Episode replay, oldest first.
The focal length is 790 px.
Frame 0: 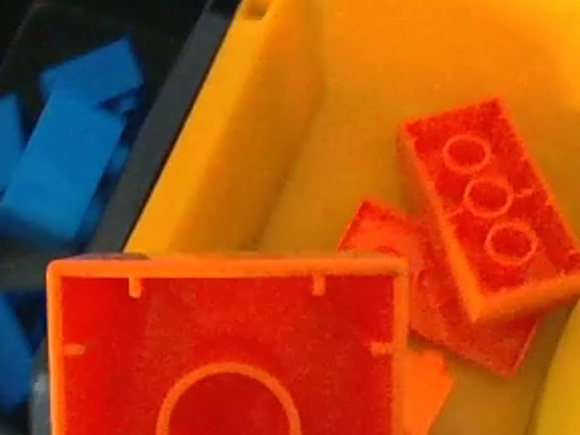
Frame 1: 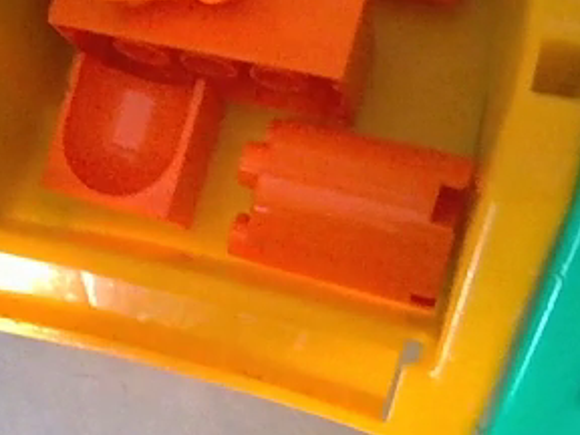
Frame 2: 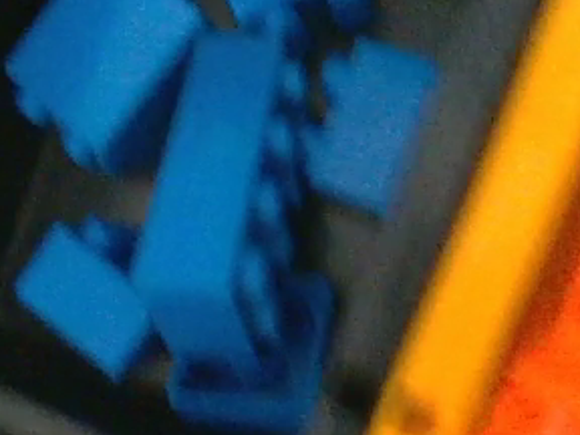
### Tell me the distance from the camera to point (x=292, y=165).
6.6 in.

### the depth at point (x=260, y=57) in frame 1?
6.1 in.

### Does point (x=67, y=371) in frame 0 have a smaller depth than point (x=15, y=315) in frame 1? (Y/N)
Y.

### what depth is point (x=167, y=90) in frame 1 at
6.9 in.

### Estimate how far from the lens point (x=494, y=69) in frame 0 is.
9.1 in.

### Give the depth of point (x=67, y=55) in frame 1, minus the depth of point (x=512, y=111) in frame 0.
-2.3 in.

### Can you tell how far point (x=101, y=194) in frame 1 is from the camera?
6.7 in.

